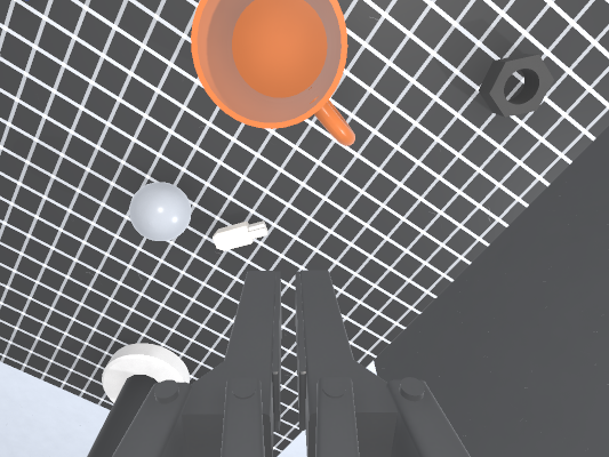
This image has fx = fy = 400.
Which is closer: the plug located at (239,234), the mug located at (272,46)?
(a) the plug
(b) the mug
b
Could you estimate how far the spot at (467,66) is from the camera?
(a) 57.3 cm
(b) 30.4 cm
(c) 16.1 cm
b
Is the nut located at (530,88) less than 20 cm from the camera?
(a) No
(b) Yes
a
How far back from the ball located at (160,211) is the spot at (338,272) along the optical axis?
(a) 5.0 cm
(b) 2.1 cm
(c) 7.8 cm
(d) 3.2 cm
c
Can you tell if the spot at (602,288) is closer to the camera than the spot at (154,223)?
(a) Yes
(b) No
b
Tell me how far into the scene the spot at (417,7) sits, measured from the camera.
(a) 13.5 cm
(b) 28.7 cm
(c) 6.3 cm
b
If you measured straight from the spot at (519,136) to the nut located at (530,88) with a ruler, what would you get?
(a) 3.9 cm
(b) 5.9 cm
a
